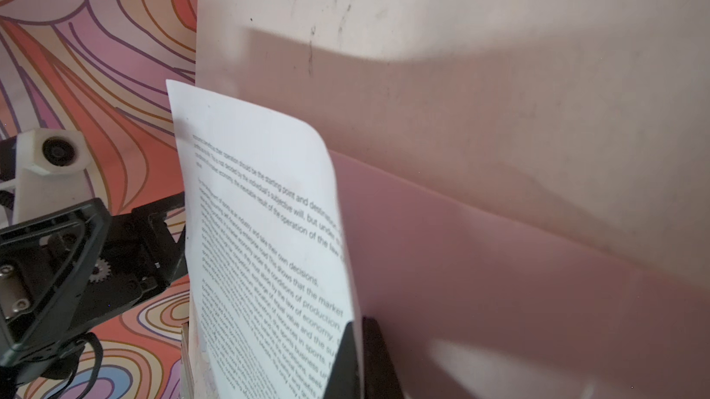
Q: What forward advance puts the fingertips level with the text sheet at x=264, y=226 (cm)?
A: 5.1
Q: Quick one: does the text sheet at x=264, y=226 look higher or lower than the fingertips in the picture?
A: higher
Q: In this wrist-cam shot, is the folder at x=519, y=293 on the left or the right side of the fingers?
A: right
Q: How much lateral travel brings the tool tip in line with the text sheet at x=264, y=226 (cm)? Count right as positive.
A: -4.3
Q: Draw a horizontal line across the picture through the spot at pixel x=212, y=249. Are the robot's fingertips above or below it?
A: below
